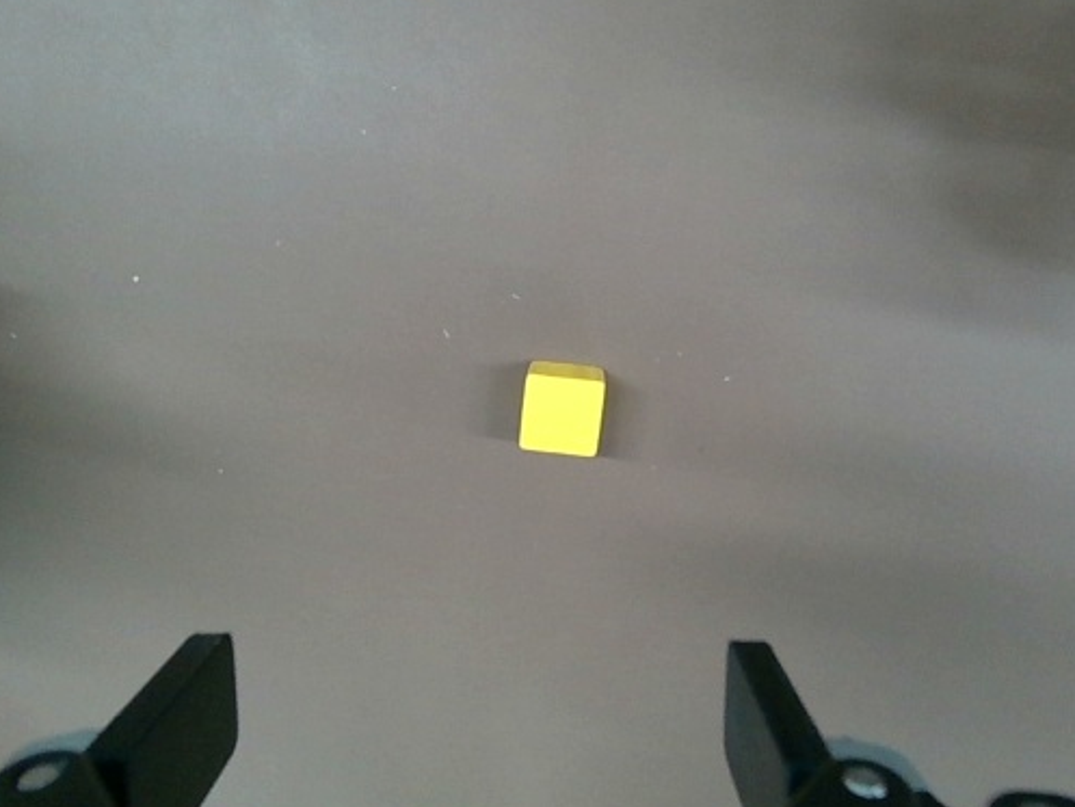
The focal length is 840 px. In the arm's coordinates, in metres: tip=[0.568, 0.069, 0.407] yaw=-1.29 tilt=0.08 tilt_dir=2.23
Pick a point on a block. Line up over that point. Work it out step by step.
Block: pixel (561, 409)
Spot straight below the gripper: (566, 356)
Error right in the picture ≈ -0.001 m
Error up in the picture ≈ -0.027 m
Picture right, in the arm's axes = (cos(yaw), sin(yaw)) = (cos(-1.29), sin(-1.29)) = (0.277, -0.961)
Picture up, in the arm's axes = (-sin(yaw), cos(yaw)) = (0.961, 0.277)
Move = error right × picture right + error up × picture up = -0.001 × (0.277, -0.961) + (-0.027) × (0.961, 0.277) = (-0.026, -0.007) m
New position = tip + move = (0.568, 0.069) + (-0.026, -0.007) = (0.542, 0.062) m
Length of the move = √((-0.026)² + (-0.007)²) = 0.027 m
Lined up already (within 0.02 m)? 0.027 ≥ 0.02, so no
